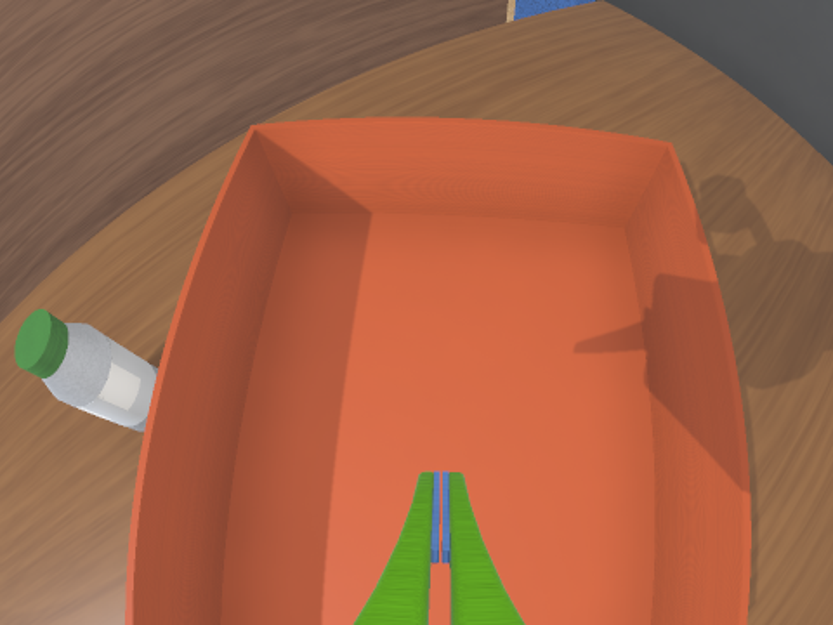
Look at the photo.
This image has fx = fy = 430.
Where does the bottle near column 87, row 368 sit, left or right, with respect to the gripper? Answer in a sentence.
From the hand's current position, the bottle near column 87, row 368 is to the left.
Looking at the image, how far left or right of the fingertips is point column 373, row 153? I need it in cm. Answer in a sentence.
The arm's lateral step to align the jaws with point column 373, row 153 is 3.8cm left.
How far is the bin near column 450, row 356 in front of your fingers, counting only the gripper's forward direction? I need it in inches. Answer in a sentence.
Along the gripper's pointing direction, the bin near column 450, row 356 lies ahead of the fingertips by 4.5in.
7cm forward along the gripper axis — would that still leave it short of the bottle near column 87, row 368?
No
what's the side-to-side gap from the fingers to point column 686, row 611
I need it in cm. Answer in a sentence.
The left/right displacement of point column 686, row 611 relative to the tool tip is 11.0cm right.
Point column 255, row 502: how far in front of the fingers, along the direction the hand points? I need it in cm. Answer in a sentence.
Depth-wise, along the approach, point column 255, row 502 lies in front of the fingers by 6.7cm.
